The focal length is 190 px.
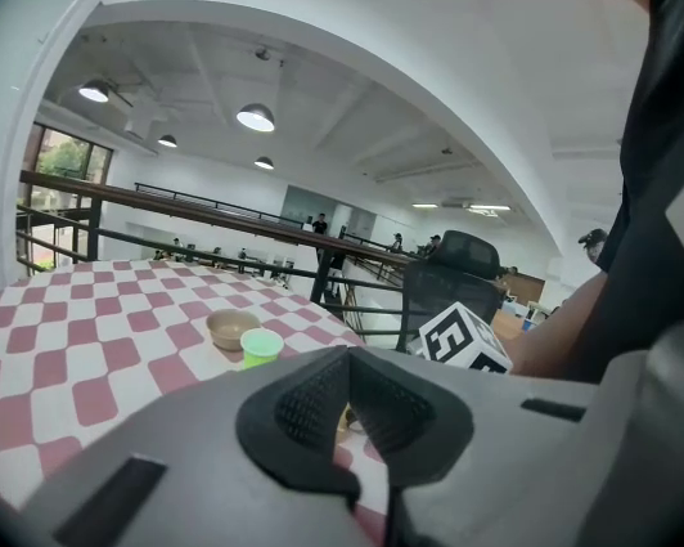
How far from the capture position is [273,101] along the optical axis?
3.241m

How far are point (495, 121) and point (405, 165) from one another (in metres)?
4.344

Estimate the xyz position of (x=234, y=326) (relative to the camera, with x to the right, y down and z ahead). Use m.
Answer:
(-0.261, 0.133, 0.439)

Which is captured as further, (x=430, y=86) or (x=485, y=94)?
(x=485, y=94)

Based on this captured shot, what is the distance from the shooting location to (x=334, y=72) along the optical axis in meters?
2.249

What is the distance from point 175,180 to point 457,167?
26.860ft

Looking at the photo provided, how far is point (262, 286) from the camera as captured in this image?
748mm

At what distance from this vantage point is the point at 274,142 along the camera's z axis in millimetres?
5120

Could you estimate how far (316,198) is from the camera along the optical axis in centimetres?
657.8

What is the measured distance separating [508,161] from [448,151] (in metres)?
1.596

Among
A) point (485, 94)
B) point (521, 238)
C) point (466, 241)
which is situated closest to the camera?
point (466, 241)

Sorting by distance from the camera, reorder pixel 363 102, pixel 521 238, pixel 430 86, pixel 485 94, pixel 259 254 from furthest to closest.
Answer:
1. pixel 259 254
2. pixel 521 238
3. pixel 363 102
4. pixel 485 94
5. pixel 430 86

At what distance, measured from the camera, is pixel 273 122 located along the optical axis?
6.482ft

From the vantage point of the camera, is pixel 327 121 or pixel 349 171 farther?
pixel 349 171

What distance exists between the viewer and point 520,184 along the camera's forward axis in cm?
159.3

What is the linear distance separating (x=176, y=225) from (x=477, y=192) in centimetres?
933.2

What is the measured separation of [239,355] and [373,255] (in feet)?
3.147

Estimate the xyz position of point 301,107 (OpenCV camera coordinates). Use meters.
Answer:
(-0.964, -3.763, 3.457)

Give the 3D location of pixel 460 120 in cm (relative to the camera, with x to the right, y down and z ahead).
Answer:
(92.7, -116.7, 107.6)

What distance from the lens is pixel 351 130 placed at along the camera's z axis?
4115mm

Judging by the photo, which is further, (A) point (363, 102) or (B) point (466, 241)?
(A) point (363, 102)

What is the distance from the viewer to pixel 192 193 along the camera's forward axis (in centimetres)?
492.7

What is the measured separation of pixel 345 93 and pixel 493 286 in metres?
4.035
